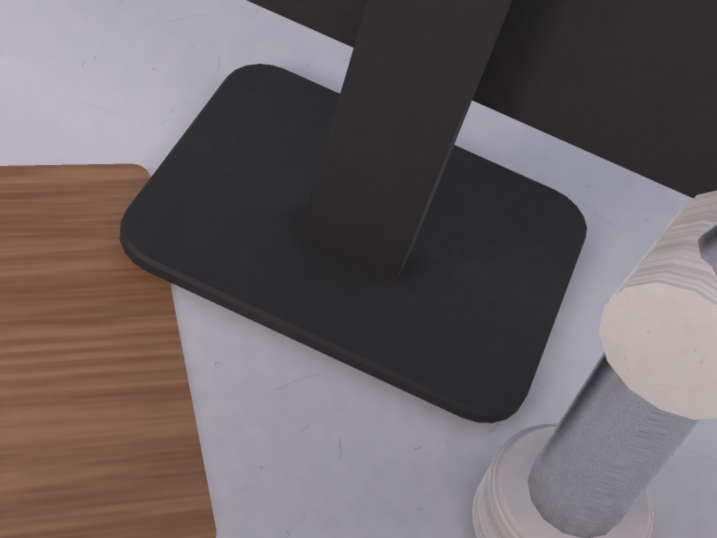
Depth reading at the monitor @ (387, 163)?
[a] 106.2 cm
[b] 33.3 cm
[c] 59.5 cm
[d] 18.7 cm
Answer:
c
Estimate how far from the lens the surface at (632, 509) is.
[a] 35.5 cm
[b] 22.4 cm
[c] 56.3 cm
[d] 89.2 cm
Answer:
c
The surface at (196, 221) closer than the surface at (669, 454)?
[a] No
[b] Yes
Answer:
a
checking depth order, the surface at (517, 127) or the surface at (530, 368) nearer the camera?
[a] the surface at (517, 127)
[b] the surface at (530, 368)
Answer:
b
What's the depth of the surface at (448, 464) in this frame?
[a] 227.3 cm
[b] 59.8 cm
[c] 443.0 cm
[d] 116.6 cm
Answer:
b
How far does the surface at (540, 104) lie from the point of view of this shot?
[a] 57.3 cm
[b] 111.9 cm
Answer:
a
